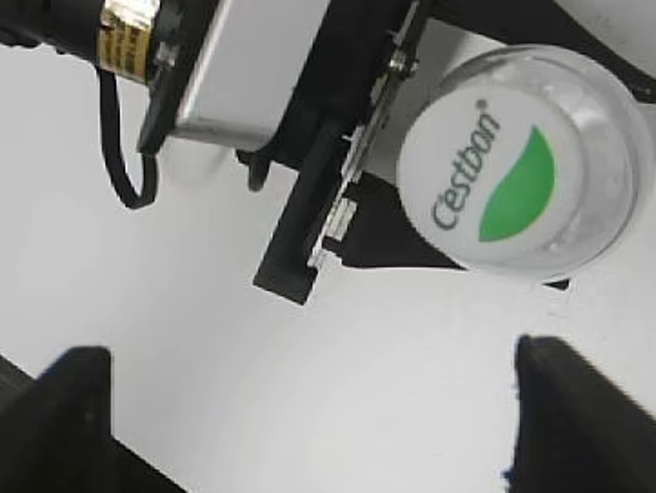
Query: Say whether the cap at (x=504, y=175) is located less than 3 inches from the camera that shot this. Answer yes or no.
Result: No.
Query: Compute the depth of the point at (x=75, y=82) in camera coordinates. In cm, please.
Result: Approximately 37.6 centimetres.
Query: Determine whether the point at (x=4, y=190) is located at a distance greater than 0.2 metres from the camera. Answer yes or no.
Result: Yes.
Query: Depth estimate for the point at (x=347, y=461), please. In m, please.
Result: Approximately 0.357 metres.
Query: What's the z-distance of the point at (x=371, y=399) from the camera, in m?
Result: Approximately 0.349 metres.
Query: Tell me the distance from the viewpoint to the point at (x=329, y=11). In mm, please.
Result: Approximately 242 millimetres.
